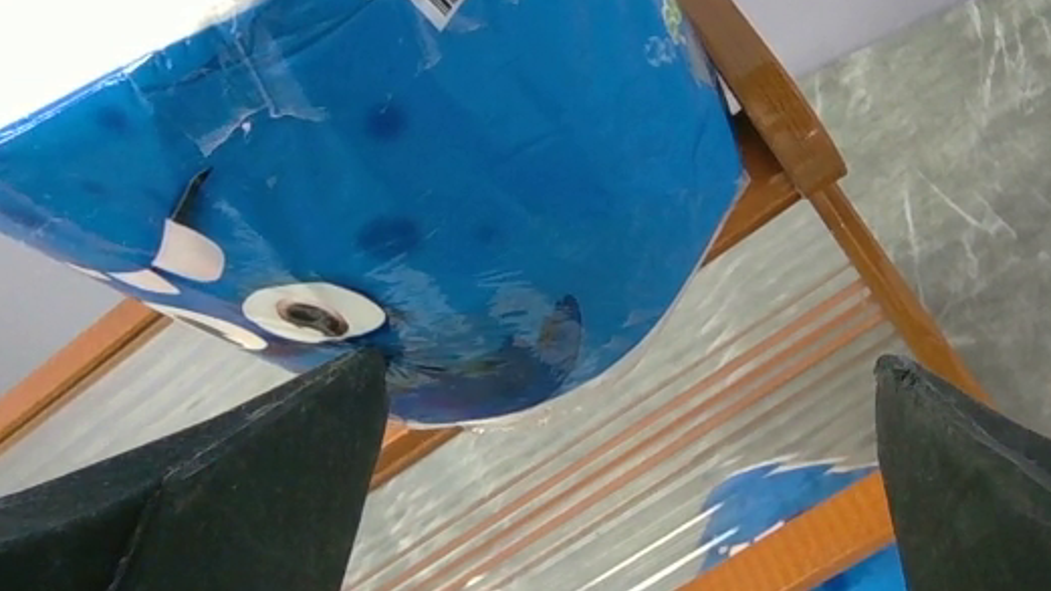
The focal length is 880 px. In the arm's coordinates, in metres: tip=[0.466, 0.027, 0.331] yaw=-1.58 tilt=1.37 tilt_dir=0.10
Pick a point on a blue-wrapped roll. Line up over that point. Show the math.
Blue-wrapped roll: at (287, 63)
Where the gripper would land: (967, 580)
Gap right in the image ≈ -0.002 m
Gap up in the image ≈ 0.012 m
Image right, in the arm's axes = (cos(yaw), sin(yaw)) = (cos(-1.58), sin(-1.58)) = (-0.009, -1.000)
Image up, in the arm's axes = (-sin(yaw), cos(yaw)) = (1.000, -0.009)
Move = gap right · image right + gap up · image up = -0.002 · (-0.009, -1.000) + 0.012 · (1.000, -0.009) = (0.012, 0.002) m
Target = tip + move = (0.466, 0.027) + (0.012, 0.002) = (0.478, 0.029) m
Length of the move = √(0.012² + 0.002²) = 0.012 m
Lined up to begin with (within 0.02 m)? 0.012 < 0.02, so yes
